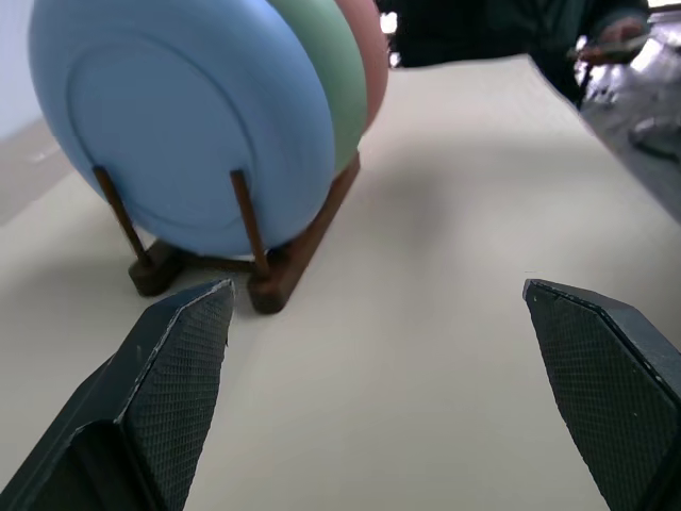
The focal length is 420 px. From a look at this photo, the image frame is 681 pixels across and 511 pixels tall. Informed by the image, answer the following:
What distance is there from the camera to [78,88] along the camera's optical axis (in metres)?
0.223

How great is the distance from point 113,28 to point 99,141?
7.2 centimetres

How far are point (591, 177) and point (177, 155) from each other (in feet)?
1.102

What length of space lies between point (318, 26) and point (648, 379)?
25.2 cm

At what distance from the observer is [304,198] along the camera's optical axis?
24.2 centimetres

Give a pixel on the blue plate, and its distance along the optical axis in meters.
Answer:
(180, 117), 0.216 meters

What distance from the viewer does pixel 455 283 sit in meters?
0.271

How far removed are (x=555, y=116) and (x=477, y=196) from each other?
211 mm

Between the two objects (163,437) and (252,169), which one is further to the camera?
(252,169)

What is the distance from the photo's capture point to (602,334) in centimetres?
7.2

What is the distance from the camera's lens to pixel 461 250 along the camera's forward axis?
29.8 cm

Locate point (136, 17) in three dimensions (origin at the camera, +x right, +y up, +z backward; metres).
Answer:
(-0.092, 0.109, -0.187)

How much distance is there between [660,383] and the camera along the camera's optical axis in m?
0.060

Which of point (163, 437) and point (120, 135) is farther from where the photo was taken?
point (120, 135)

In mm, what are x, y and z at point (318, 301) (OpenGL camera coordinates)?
(-14, -28, -273)

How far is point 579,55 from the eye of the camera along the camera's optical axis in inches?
39.00

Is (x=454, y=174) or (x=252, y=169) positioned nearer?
(x=252, y=169)

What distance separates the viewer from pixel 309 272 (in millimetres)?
299
